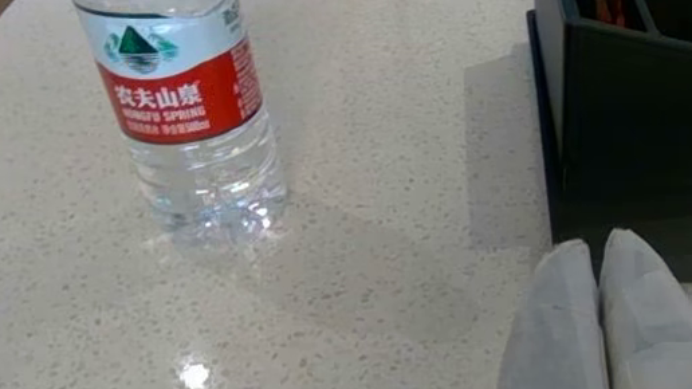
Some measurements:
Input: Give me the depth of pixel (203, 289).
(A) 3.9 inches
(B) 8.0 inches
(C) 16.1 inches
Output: (C) 16.1 inches
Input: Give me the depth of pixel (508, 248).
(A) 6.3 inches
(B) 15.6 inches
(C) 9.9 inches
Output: (B) 15.6 inches
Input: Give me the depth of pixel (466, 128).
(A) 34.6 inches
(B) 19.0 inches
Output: (B) 19.0 inches
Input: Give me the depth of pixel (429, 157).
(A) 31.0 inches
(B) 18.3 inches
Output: (B) 18.3 inches
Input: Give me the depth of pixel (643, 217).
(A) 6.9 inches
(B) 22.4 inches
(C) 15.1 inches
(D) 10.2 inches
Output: (C) 15.1 inches
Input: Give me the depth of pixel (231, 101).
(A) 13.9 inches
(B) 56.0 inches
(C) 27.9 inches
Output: (A) 13.9 inches
